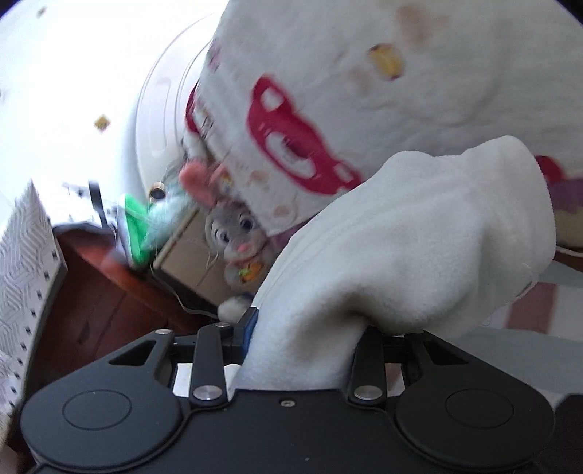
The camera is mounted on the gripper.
- Which one is more in the foreground, the surface at <375, 32> or the surface at <116, 192>?
- the surface at <375, 32>
- Estimate depth: the surface at <324, 189>.
- 50.5 centimetres
- How far is the surface at <435, 55> located from the surface at <115, 327>?
- 77.0 centimetres
- How far off is the surface at <498, 314> from the surface at <324, 189>?
- 37.3 centimetres
- Depth estimate for the surface at <435, 55>, please.
- 17.4 centimetres
- How far would I have to move to get from the surface at <375, 32> to the surface at <116, 192> in a straight line?
- 119.3 centimetres
- please estimate depth for the surface at <498, 314>
- 27.1 centimetres
